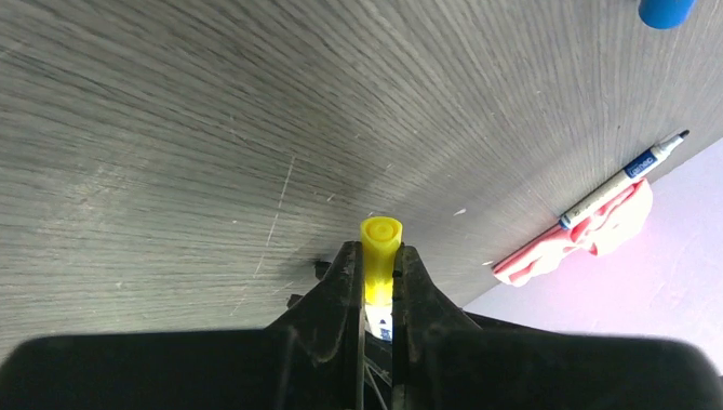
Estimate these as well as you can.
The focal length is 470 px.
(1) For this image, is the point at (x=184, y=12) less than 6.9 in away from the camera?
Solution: Yes
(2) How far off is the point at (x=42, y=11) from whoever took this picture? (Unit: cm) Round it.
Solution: 6
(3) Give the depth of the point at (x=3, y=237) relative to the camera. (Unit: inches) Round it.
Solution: 4
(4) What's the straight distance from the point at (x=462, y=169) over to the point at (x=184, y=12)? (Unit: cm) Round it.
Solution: 14
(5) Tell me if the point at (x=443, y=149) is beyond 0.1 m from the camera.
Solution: Yes
